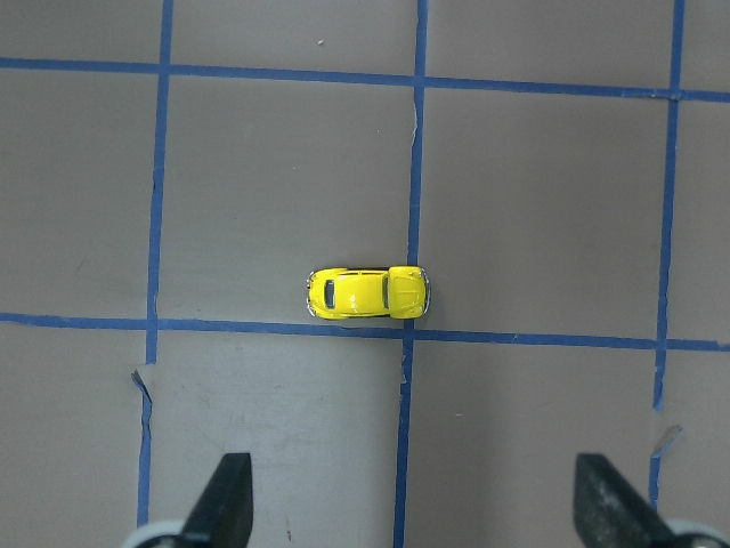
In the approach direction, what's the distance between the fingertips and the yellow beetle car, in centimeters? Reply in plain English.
Measured along the approach axis, the fingertips are short of the yellow beetle car by 30.7 centimeters.
